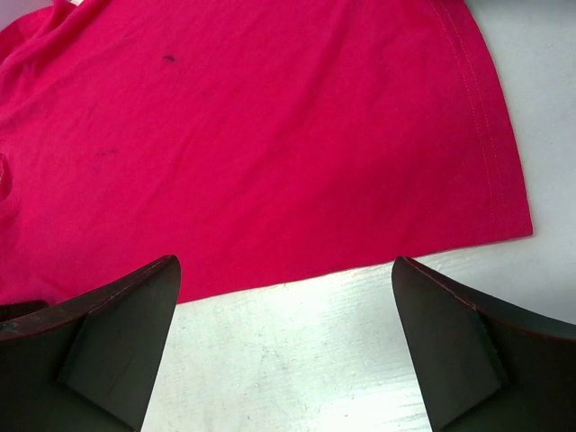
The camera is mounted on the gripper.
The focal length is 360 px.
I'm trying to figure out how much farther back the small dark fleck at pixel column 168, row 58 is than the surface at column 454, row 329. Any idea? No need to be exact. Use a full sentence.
Taking the surface at column 454, row 329 as the reference, the small dark fleck at pixel column 168, row 58 is farther away by 304 millimeters.
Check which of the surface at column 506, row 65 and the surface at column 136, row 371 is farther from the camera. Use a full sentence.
Ranking the surface at column 506, row 65 and the surface at column 136, row 371 by depth, the farther comes out as the surface at column 506, row 65.
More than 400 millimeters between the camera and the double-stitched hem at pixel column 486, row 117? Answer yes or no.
No.
